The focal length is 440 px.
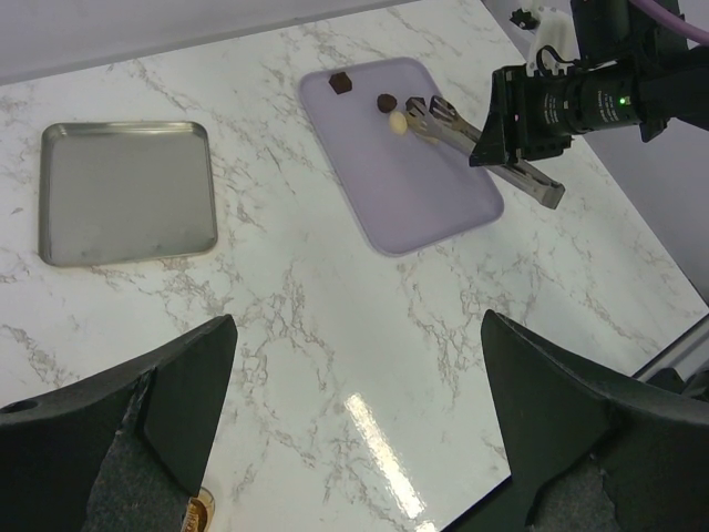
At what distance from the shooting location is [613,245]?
0.674 metres

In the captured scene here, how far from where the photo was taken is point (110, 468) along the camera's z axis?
0.244 ft

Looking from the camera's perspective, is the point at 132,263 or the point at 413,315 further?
the point at 413,315

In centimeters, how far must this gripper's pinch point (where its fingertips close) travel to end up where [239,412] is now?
36.4

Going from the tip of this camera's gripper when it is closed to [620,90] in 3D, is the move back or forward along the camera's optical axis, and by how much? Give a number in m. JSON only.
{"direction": "forward", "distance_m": 0.212}

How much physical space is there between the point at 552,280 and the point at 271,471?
450 millimetres

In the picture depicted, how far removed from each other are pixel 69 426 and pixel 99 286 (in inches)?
18.63

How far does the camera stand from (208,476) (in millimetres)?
434

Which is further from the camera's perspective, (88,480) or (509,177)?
(509,177)

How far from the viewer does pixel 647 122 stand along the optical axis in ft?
1.171

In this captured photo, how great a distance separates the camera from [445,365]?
0.537m

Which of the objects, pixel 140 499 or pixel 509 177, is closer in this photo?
pixel 140 499

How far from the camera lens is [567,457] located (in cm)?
8.7

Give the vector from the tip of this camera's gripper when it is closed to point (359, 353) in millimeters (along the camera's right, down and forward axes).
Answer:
(0, 82, 366)

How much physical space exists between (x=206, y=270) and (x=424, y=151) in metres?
0.355

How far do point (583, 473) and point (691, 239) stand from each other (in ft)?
2.664

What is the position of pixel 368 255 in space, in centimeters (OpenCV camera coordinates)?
(1.0, -1.6, 56.3)

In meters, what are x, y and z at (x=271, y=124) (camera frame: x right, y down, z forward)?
(-0.123, -0.198, 0.597)

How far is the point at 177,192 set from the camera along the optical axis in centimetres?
53.0

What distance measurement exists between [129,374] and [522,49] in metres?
0.912

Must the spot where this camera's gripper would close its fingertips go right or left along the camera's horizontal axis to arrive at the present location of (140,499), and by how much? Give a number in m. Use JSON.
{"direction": "left", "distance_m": 0.042}

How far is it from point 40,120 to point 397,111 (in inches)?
18.24

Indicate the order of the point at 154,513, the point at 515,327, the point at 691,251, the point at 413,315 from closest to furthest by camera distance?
1. the point at 154,513
2. the point at 515,327
3. the point at 413,315
4. the point at 691,251

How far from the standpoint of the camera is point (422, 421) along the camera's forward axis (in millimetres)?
506

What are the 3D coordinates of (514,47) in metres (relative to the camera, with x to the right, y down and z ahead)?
(0.279, -0.401, 0.779)

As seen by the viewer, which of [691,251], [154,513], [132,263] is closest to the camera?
[154,513]

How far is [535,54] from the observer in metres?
0.434
